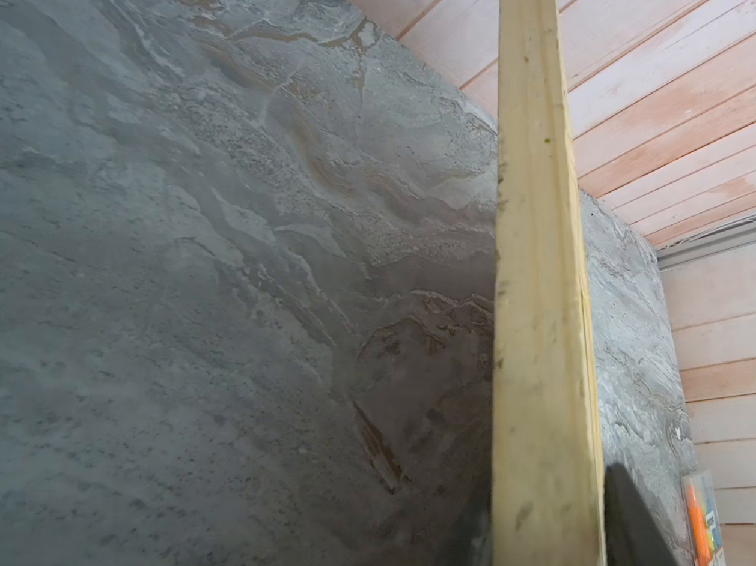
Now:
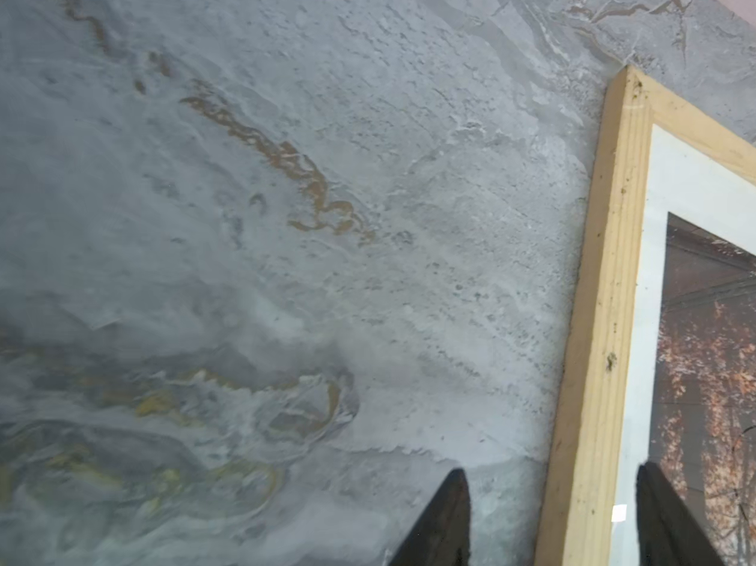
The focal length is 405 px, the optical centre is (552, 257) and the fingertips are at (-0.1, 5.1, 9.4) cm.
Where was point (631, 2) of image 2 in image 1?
[292, 28]
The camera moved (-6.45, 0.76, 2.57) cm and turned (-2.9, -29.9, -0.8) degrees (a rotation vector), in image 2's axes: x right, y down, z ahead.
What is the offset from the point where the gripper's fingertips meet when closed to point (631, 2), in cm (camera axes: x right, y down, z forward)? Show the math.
In image 1: (292, 28)
Lens distortion: small
Without the rotation = (292, 28) rotated by (2.9, 29.9, 0.8) degrees = (532, 38)
Shift in x = 532 − 631 = -99 px
Pixels from centre = 532 − 552 = -20 px
Depth = (focal length × move right − pixels from centre × move ahead) ÷ shift = (405 × (-6.45) − (-20) × 2.57) ÷ (-99) = (-2612.25 − (-51.4)) ÷ (-99) = -2560.85 ÷ (-99) = 25.9 cm
Right of the camera ≈ 5.0 cm
Down from the camera ≈ -15.3 cm
Offset = (right, down, depth) − fingertips = (5.0, -15.3, 25.9) − (-0.1, 5.1, 9.4) = (5.1, -20.4, 16.5) cm
Would closing now pinch that exact spot? no
